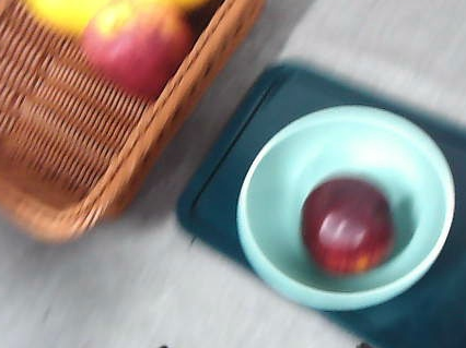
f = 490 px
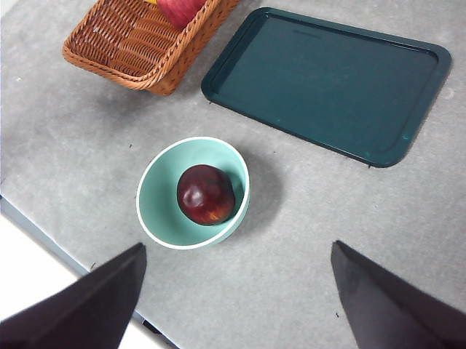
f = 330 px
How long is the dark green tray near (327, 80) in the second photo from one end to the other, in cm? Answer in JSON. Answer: {"result_cm": 27.1}
